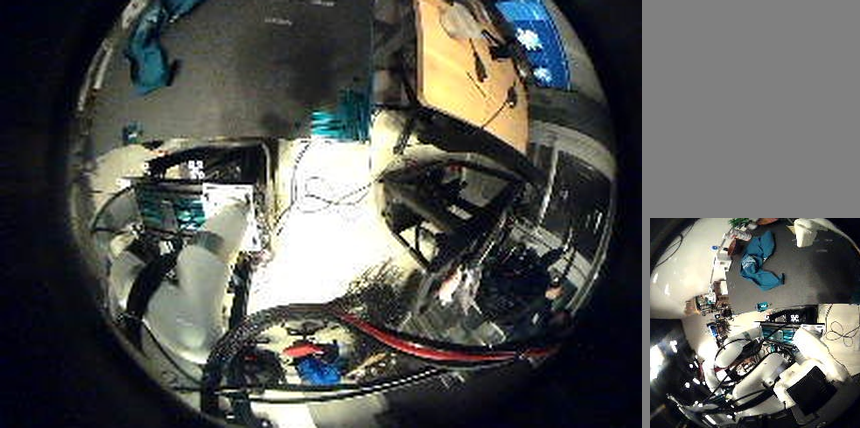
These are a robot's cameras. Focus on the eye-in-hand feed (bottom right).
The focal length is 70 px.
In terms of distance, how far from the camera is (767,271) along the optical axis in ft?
0.979

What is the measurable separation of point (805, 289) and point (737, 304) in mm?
629

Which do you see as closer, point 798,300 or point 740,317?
point 798,300

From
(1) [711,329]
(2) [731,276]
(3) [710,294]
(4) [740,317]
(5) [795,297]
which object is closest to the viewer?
(5) [795,297]

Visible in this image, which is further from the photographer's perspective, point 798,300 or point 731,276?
point 731,276

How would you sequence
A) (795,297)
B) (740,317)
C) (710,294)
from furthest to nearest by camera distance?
(740,317) > (710,294) > (795,297)

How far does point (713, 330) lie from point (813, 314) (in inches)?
213.68

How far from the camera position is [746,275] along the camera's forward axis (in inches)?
14.96

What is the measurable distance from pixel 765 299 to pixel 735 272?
0.500 meters

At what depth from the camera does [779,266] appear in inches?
9.43

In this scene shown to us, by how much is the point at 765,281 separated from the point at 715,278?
1.558 m

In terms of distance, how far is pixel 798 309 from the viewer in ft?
2.217

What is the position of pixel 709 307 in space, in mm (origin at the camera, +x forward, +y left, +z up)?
(2412, 1864, 610)

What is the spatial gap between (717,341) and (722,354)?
18.690 feet

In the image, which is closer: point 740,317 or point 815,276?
point 815,276

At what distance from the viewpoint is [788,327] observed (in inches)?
15.60

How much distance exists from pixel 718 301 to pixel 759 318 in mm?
1124

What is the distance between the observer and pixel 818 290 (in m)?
0.157

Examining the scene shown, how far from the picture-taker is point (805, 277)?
17.9 cm

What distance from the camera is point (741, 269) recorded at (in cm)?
37.6

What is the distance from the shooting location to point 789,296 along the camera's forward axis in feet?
0.851

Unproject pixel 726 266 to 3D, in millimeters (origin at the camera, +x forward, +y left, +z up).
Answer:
(587, 352, 650)

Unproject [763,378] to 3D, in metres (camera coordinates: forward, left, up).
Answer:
(0.142, -0.018, -0.147)
